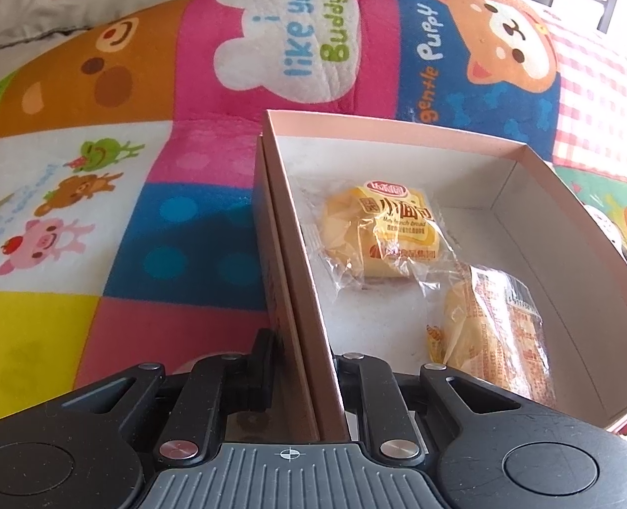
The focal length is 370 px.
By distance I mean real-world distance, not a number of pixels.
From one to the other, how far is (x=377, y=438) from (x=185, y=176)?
219mm

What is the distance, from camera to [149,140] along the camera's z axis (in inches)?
10.89

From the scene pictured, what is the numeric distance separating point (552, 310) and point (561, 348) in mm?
26

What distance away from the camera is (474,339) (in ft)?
0.466

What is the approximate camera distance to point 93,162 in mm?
261

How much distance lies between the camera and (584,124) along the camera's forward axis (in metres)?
0.341

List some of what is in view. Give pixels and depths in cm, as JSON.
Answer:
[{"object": "pink cardboard box", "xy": [551, 225], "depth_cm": 20.8}]

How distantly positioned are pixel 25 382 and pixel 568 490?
0.191 m

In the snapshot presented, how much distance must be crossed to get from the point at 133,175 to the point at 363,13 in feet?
0.802

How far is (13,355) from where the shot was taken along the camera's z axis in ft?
0.429

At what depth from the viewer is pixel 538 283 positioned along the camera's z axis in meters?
0.212

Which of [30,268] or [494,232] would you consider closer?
[30,268]

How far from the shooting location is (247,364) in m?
0.098

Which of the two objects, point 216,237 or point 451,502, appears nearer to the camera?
point 451,502

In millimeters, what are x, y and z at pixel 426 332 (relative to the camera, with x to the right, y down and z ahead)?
(51, 35, 159)

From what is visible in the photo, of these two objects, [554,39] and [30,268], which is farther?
[554,39]

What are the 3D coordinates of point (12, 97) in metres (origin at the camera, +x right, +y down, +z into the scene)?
(-0.292, -0.155, 0.252)

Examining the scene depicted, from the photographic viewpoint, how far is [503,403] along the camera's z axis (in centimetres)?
7.5
